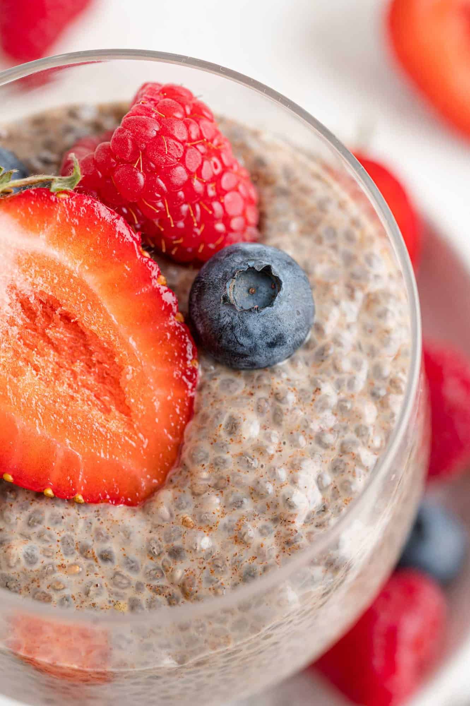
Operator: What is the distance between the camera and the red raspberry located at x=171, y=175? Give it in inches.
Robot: 5.8 in.
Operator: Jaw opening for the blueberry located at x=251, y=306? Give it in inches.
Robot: 0.6 in.
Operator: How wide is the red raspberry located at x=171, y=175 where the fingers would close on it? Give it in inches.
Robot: 0.8 in.
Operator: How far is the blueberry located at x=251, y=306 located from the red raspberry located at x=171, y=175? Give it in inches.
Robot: 0.7 in.
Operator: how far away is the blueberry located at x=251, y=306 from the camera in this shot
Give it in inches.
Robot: 5.8 in.
